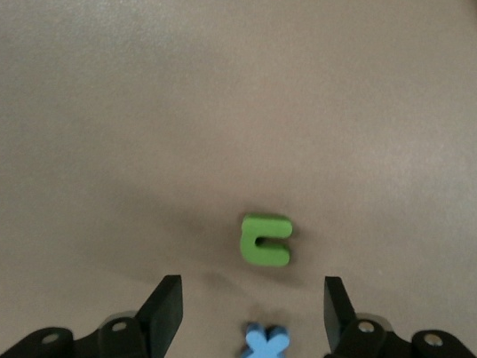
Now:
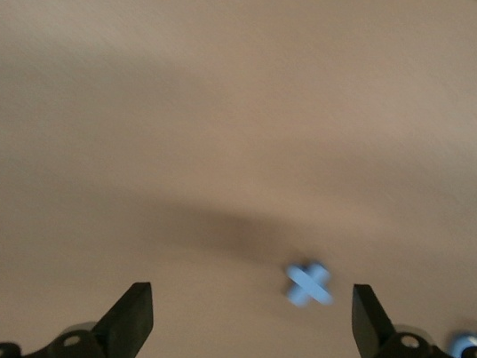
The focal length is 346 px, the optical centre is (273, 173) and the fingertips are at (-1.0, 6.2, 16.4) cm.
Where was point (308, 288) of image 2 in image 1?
[263, 356]
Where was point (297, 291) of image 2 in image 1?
out of view
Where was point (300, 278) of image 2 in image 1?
[258, 344]
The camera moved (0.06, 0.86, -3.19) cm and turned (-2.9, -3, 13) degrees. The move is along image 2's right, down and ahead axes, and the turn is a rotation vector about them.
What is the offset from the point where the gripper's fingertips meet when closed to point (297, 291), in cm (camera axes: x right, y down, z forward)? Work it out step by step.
In image 1: out of view, so can't triangulate
Depth by eye ≈ 20.8 cm
Right of the camera = (x - centre x) · depth / focal length = (297 - 273) · 20.8 / 346 = 1.4 cm
Down from the camera = (y - centre y) · depth / focal length = (291 - 173) · 20.8 / 346 = 7.1 cm
From the fingertips = (right, down, depth) - fingertips = (1.4, 7.1, 20.8) - (-1.0, 6.2, 16.4) = (2.4, 0.9, 4.4) cm
Between the fingers? no
